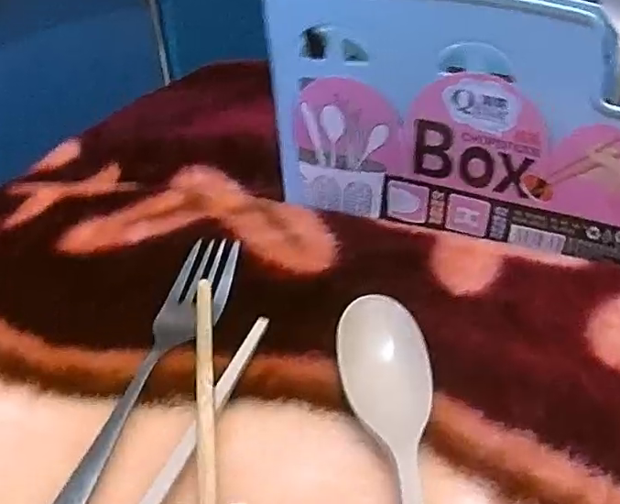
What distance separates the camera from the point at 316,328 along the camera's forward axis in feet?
0.63

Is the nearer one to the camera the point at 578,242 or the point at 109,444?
the point at 109,444

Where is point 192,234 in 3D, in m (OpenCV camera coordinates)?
(-0.053, -0.009, 0.253)

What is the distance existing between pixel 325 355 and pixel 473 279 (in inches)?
2.86

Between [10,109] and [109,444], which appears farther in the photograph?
[10,109]

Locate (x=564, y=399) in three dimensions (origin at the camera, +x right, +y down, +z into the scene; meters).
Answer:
(0.081, 0.041, 0.159)

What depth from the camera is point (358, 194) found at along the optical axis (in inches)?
10.52

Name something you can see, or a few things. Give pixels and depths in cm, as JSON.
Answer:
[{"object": "metal fork", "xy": [109, 443], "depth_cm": 14.9}, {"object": "wooden chopstick", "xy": [205, 406], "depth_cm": 14.6}, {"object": "light blue utensil box", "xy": [462, 113], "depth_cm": 22.6}, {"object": "beige spoon", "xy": [388, 369], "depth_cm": 16.4}]

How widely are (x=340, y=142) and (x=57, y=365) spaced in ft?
0.51

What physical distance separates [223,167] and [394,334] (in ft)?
0.69

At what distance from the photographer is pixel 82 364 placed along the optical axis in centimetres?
18.2

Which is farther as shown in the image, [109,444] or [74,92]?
[74,92]

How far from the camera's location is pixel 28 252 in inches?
10.03

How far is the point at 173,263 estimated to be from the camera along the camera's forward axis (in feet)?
0.77

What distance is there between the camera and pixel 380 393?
0.511 feet

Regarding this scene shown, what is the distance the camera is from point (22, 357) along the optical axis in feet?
0.61

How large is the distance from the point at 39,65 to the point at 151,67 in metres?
0.15

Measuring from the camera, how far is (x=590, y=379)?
0.545ft
